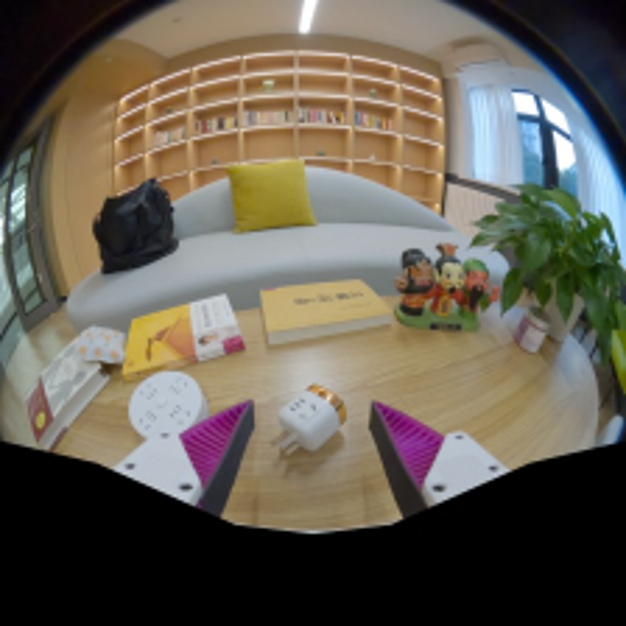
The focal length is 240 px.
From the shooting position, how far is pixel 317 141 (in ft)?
7.039

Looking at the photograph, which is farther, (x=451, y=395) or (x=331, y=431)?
(x=451, y=395)

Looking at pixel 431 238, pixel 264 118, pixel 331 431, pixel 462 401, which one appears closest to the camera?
pixel 331 431

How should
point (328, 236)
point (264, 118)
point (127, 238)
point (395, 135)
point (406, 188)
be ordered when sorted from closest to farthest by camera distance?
point (127, 238) < point (328, 236) < point (264, 118) < point (395, 135) < point (406, 188)

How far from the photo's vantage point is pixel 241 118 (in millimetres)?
1791

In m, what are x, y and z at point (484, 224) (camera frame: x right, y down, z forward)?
(0.416, -0.211, 0.455)

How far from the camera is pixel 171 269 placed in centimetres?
73.1

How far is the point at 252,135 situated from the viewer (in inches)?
78.95

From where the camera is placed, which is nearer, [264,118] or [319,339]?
[319,339]

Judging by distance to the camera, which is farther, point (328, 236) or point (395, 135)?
point (395, 135)

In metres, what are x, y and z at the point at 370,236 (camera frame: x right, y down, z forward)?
(0.250, -0.334, 1.022)

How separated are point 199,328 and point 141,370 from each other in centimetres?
11.8

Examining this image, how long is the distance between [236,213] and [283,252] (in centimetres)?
43.1

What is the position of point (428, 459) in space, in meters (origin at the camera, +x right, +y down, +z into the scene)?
(0.050, 0.064, 0.082)

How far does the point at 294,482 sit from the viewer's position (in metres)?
0.187

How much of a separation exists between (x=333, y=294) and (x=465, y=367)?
251 mm

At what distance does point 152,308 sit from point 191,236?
60.1 cm

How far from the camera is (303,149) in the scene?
7.132 feet

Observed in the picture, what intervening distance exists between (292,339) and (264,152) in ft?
8.290

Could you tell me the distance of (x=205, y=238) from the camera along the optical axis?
101.0 centimetres

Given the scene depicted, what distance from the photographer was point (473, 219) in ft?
6.824

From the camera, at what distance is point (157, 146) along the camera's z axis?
1.762 metres

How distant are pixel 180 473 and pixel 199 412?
173 millimetres
